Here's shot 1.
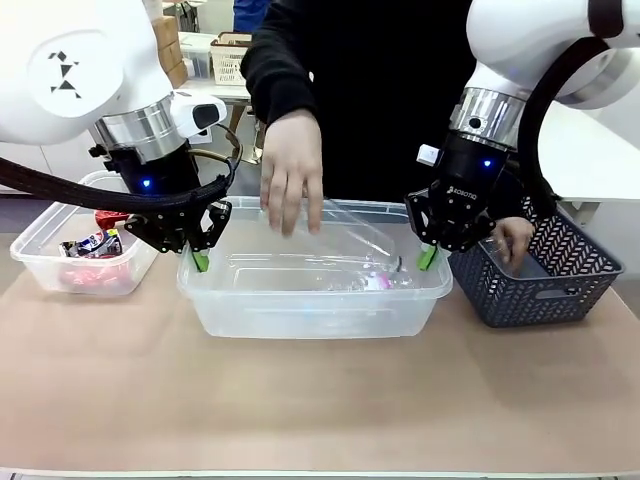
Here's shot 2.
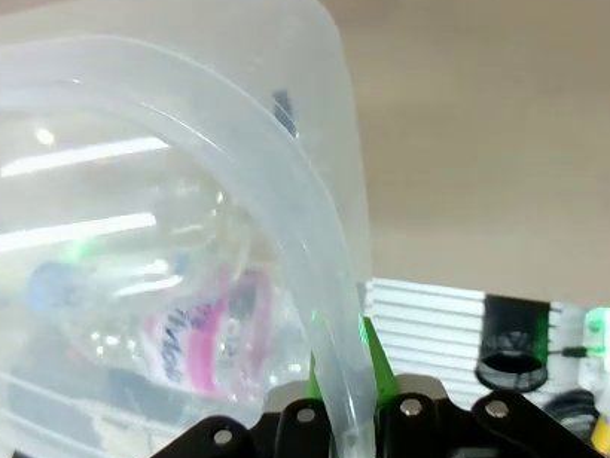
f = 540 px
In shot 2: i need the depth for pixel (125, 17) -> 31.9 cm
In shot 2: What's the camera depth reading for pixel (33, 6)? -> 33.6 cm
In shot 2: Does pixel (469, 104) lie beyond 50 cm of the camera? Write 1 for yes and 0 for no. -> 0
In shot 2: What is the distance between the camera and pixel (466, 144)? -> 31.3 cm
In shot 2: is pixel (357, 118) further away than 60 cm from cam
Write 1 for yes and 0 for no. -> 0
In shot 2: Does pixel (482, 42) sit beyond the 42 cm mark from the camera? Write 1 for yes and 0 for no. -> 0
